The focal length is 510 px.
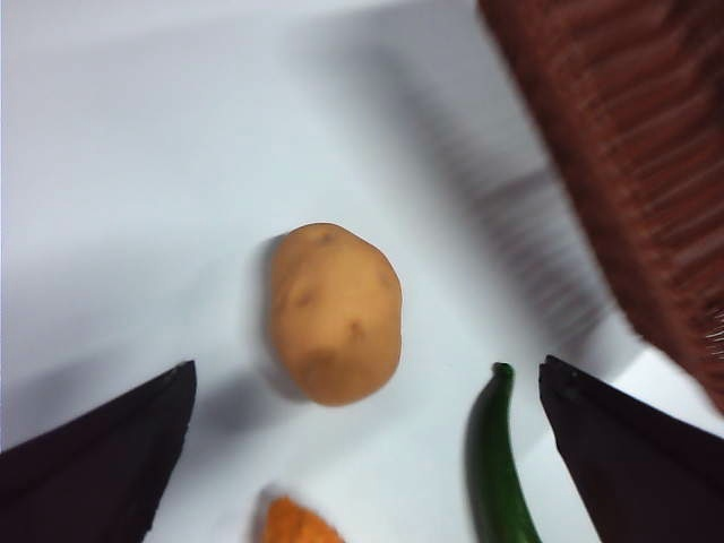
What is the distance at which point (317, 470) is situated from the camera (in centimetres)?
26.1

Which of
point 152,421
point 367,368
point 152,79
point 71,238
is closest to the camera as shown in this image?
point 152,421

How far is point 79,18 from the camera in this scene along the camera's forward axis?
1.031ft

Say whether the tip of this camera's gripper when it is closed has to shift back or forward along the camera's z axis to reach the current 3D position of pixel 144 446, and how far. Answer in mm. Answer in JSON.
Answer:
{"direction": "back", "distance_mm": 46}

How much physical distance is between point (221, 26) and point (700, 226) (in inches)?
13.20

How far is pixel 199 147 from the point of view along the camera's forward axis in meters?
0.307

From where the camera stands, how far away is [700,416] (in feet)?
1.214

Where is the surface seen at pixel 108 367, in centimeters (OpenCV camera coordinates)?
(-12.5, 4.5, 24.6)

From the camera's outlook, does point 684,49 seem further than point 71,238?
Yes

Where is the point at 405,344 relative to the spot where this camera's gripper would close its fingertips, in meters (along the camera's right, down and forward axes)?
(0.021, 0.016, 0.168)

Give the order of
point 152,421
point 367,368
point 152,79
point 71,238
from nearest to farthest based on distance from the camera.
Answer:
point 152,421, point 367,368, point 71,238, point 152,79

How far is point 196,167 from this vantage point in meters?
0.301

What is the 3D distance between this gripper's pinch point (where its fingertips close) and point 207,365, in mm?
154

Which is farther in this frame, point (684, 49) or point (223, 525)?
point (684, 49)

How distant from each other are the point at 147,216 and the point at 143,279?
3.7cm

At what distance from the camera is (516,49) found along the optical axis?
9.66 inches

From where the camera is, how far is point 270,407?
0.868ft

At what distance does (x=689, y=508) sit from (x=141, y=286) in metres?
0.256

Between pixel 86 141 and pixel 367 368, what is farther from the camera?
pixel 86 141

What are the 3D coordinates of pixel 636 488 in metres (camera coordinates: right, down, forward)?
(0.040, 0.032, 0.078)

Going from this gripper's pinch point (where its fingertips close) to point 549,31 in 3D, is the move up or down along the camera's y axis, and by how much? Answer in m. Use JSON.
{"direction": "up", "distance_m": 0.132}

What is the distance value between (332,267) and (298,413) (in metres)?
0.085

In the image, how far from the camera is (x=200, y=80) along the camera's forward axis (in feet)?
1.066

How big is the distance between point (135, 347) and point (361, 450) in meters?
0.126

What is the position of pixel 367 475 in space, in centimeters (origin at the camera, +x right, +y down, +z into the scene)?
(-0.2, 10.6, 26.8)

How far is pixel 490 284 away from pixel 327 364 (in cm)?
14.9

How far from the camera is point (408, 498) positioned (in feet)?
0.895
